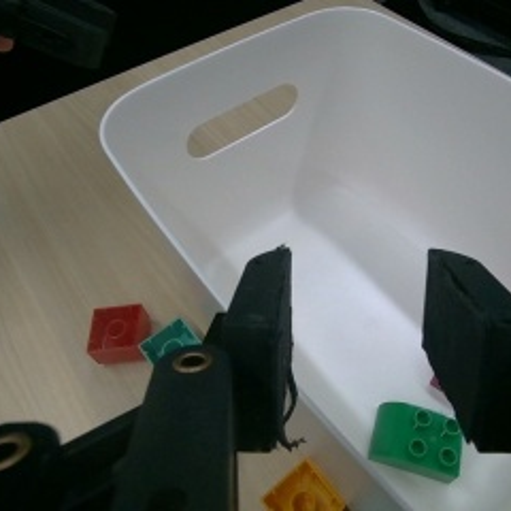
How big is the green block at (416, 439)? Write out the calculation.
Physical span ~ 4.7 cm
Edges: (374, 427), (460, 453)
Apparent span = sqrt((460 - 374)**2 + (453 - 427)**2) = 90 px
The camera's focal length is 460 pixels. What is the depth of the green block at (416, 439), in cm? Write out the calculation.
Distance from the camera = focal length * physical span / apparent span = 460 * 4.7 / 90 = 24.0 cm
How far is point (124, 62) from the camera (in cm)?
56.5
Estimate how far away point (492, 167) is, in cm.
26.9
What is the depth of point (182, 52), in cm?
51.8
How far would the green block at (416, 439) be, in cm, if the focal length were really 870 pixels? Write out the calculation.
Distance from the camera = focal length * physical span / apparent span = 870 * 4.7 / 90 = 45.4 cm
